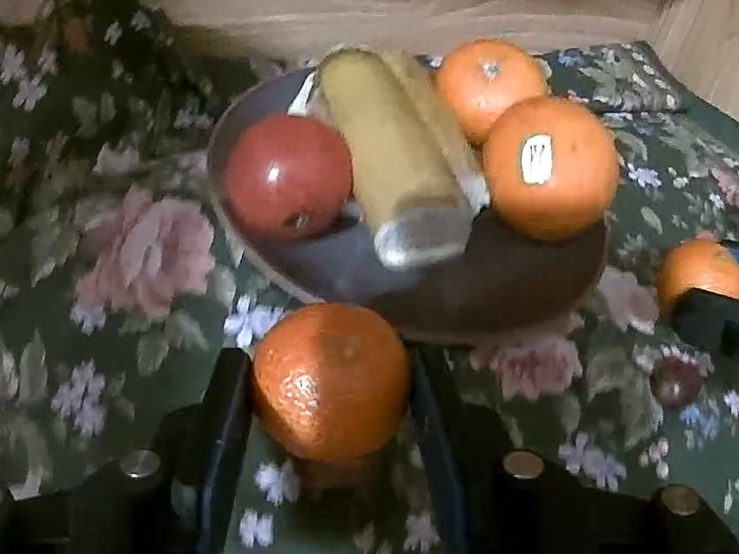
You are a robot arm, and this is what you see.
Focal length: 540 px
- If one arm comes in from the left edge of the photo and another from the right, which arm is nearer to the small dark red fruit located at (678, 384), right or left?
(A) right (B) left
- (A)
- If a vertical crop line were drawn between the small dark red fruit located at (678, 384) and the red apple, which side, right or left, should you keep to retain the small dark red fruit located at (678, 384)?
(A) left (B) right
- (B)
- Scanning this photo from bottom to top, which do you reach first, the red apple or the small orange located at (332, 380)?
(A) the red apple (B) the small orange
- (B)
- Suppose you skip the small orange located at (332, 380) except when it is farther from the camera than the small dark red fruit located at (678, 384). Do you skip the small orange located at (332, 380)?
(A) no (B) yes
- (B)
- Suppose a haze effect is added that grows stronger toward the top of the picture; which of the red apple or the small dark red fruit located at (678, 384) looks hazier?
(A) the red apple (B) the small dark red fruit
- (A)
